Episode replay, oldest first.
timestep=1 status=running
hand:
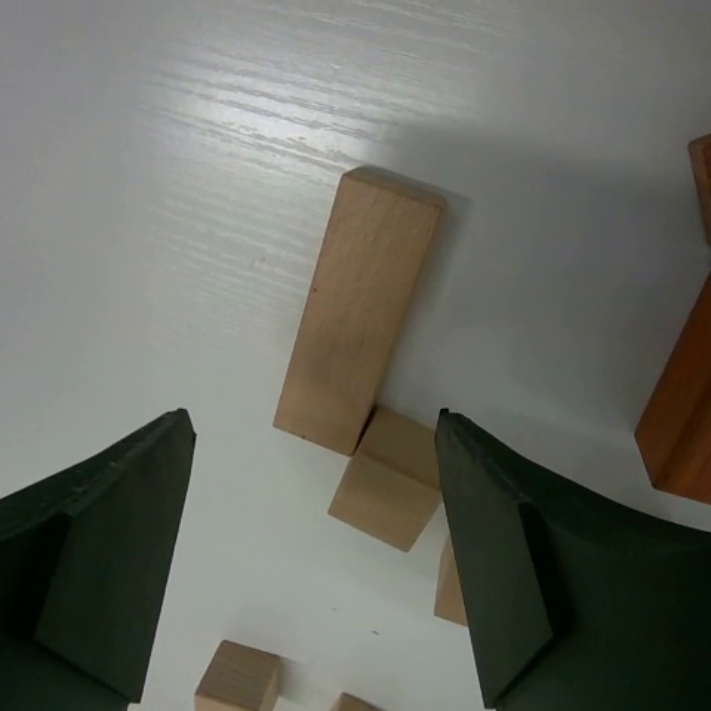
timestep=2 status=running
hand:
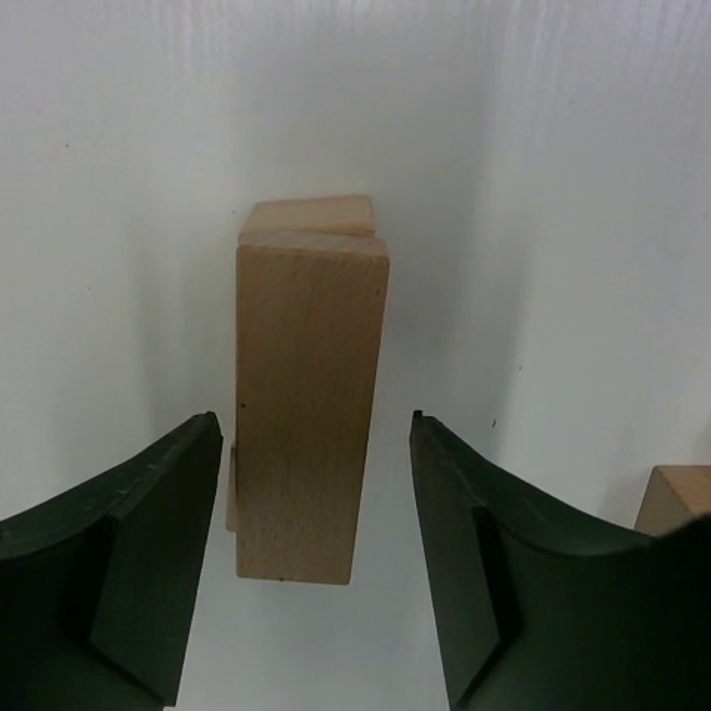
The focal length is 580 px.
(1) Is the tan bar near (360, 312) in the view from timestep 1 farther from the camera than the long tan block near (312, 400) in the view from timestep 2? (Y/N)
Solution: Y
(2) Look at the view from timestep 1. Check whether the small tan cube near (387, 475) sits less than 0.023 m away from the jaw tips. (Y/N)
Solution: N
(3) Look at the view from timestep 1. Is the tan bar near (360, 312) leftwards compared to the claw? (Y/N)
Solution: N
